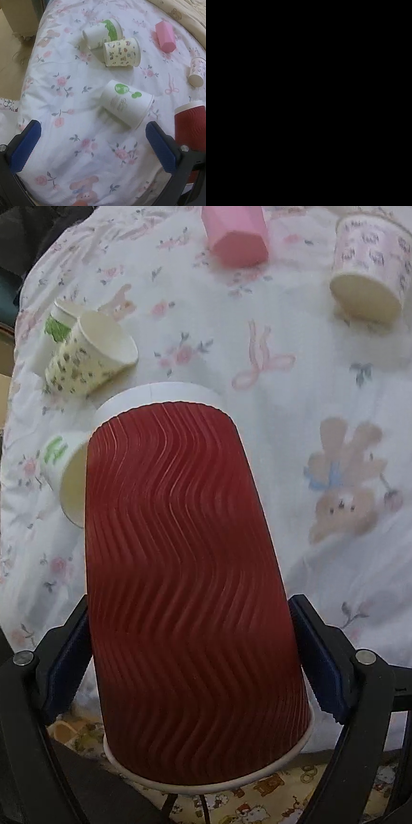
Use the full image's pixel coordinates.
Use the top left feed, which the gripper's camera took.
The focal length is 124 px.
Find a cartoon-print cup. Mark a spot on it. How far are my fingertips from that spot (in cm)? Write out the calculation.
Where the fingertips would meet: at (92, 118), depth: about 13.1 cm
Cartoon-print cup: at (122, 52), depth: about 24.1 cm
Ahead = object depth - fingertip depth = 24.1 - 13.1 = 11.0 cm
Right of the fingertips: about 6.1 cm
Down from the fingertips: about -10.2 cm
Straight-line distance = sqrt(ahead^2 + right^2 + down^2) = sqrt(11.0^2 + 6.1^2 + (-10.2)^2) = 16.2 cm
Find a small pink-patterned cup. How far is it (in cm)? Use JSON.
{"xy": [198, 72], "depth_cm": 25.2}
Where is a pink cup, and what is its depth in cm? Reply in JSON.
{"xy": [165, 36], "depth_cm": 30.8}
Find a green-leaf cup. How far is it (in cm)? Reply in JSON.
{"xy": [102, 32], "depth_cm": 26.3}
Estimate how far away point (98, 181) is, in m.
0.17
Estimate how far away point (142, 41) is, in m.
0.34
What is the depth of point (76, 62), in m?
0.28
